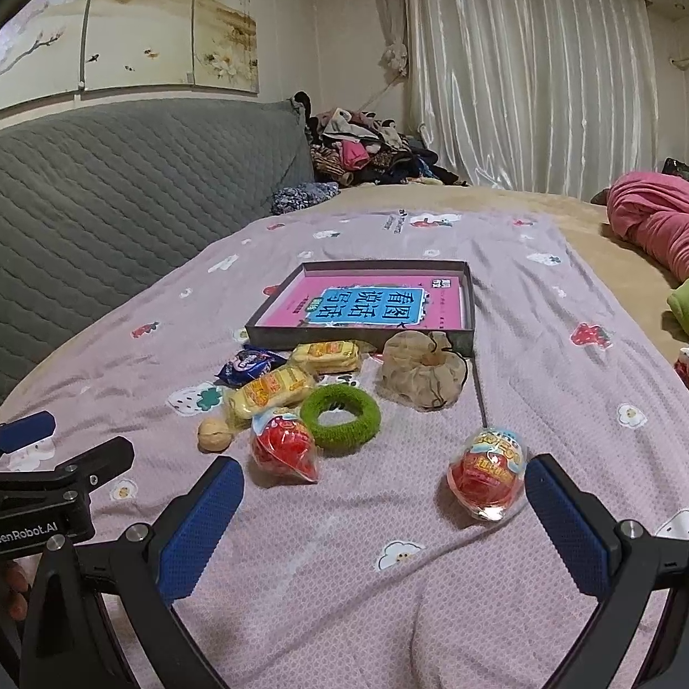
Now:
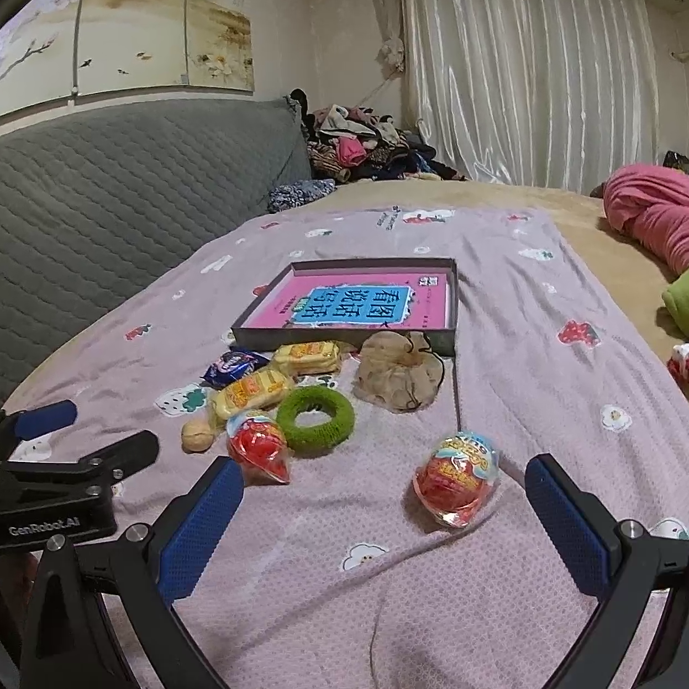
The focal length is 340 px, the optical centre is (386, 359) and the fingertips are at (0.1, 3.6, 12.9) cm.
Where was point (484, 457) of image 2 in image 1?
[517, 452]
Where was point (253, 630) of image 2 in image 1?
[288, 636]
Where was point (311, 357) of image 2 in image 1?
[331, 356]
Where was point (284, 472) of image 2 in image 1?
[313, 471]
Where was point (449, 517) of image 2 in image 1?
[486, 511]
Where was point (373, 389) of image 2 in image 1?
[397, 388]
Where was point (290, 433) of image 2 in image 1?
[317, 431]
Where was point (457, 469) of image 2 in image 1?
[492, 464]
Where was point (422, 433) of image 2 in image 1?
[449, 431]
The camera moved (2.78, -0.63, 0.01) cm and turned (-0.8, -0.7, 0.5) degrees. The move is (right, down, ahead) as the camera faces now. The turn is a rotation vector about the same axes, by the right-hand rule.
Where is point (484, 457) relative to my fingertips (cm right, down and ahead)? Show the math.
Same point in image 1: (517, 452)
Lens distortion: too large to triangulate
Estimated depth ≈ 22.2 cm
Right of the camera ≈ 6.8 cm
Down from the camera ≈ 6.8 cm
Offset = (right, down, depth) - fingertips = (6.8, 6.8, 22.2) - (0.1, 3.6, 12.9) = (6.7, 3.2, 9.3) cm
Between the fingers? no
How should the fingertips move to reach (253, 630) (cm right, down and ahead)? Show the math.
Same point in image 1: (288, 636)
Lens distortion: too large to triangulate
Estimated depth ≈ 15.4 cm
Right of the camera ≈ -8.6 cm
Down from the camera ≈ 17.5 cm
Offset = (right, down, depth) - fingertips = (-8.6, 17.5, 15.4) - (0.1, 3.6, 12.9) = (-8.7, 13.9, 2.5) cm
Between the fingers? no
